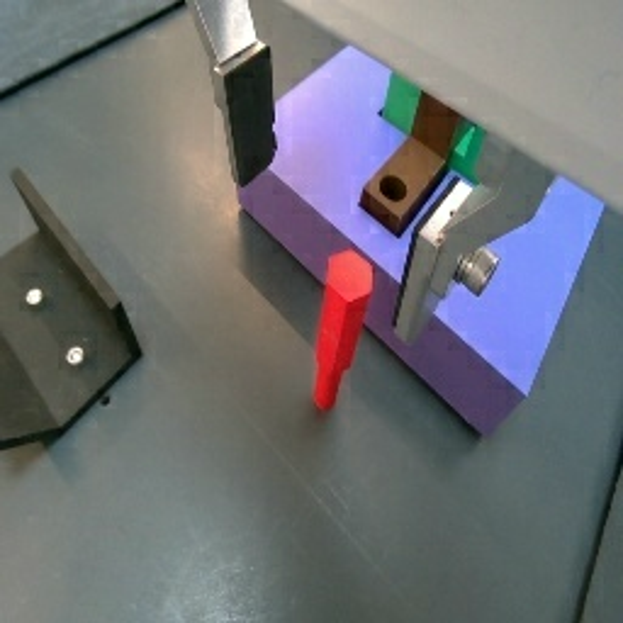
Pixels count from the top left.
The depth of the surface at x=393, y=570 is 21.2 centimeters.
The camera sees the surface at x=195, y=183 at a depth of 32.9 centimeters.
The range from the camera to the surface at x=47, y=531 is 20.7 centimeters.
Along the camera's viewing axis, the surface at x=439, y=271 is 11.2 centimeters out.
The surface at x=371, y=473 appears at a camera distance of 23.5 centimeters.
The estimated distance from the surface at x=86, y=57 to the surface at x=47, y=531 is 35.9 centimeters.
